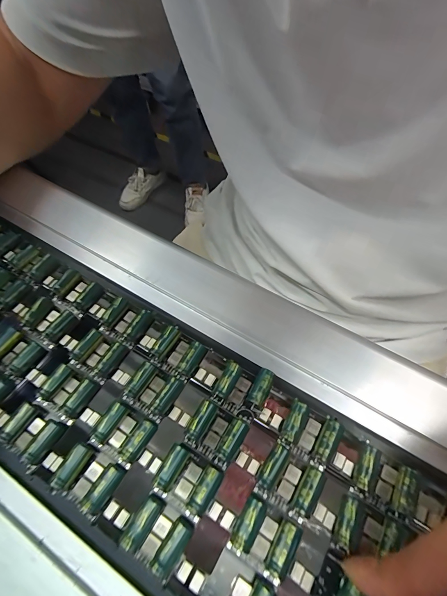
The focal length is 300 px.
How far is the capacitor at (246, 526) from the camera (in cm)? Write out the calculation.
Edges: (260, 498), (236, 550)
True span ≈ 2.6 cm
Apparent span = √((260 - 236)² + (550 - 498)²) = 57 px
Depth = focal length · true span / apparent span = 300 · 2.6 / 57 = 13.7 cm
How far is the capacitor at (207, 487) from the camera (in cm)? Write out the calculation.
Edges: (217, 468), (193, 513)
True span ≈ 2.5 cm
Apparent span = √((217 - 193)² + (513 - 468)²) = 51 px
Depth = focal length · true span / apparent span = 300 · 2.5 / 51 = 14.7 cm
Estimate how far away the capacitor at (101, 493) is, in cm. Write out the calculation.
Edges: (120, 464), (85, 513)
True span ≈ 2.9 cm
Apparent span = √((120 - 85)² + (513 - 464)²) = 60 px
Depth = focal length · true span / apparent span = 300 · 2.9 / 60 = 14.5 cm
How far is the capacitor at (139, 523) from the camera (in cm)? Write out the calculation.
Edges: (158, 495), (125, 550)
True span ≈ 2.9 cm
Apparent span = √((158 - 125)² + (550 - 495)²) = 64 px
Depth = focal length · true span / apparent span = 300 · 2.9 / 64 = 13.6 cm
